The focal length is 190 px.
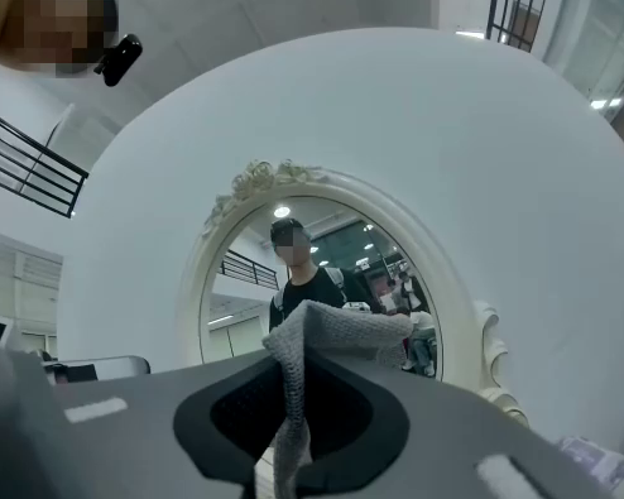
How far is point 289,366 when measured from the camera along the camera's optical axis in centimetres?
8.3

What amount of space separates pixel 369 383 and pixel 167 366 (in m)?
0.525

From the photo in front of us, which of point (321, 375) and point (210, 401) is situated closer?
point (210, 401)

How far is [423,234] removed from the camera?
27.2 cm

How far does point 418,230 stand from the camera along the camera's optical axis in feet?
0.906

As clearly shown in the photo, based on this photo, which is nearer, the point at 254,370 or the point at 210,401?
the point at 210,401

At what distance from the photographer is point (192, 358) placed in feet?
1.034

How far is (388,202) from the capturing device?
0.303 metres

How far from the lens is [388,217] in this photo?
299 mm

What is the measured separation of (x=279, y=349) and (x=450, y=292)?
273 mm

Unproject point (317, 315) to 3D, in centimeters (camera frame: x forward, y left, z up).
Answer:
(9.8, -0.3, -3.5)

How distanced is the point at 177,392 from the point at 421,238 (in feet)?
1.037

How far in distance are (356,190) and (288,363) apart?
0.992 ft

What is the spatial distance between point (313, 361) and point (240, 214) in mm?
375

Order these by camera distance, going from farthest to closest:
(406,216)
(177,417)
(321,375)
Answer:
1. (406,216)
2. (321,375)
3. (177,417)

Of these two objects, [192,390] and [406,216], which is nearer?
[192,390]

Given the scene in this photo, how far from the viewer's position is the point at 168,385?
50 mm

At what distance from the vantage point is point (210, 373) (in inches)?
2.56

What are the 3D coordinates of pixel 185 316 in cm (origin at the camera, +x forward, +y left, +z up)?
(33.8, 26.4, -14.0)

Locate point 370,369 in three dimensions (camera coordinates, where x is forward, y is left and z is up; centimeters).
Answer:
(7.6, -2.7, -5.4)

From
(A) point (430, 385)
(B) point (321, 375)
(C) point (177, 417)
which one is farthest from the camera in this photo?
(B) point (321, 375)

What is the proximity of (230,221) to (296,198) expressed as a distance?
151 millimetres

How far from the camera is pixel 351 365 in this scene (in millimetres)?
81
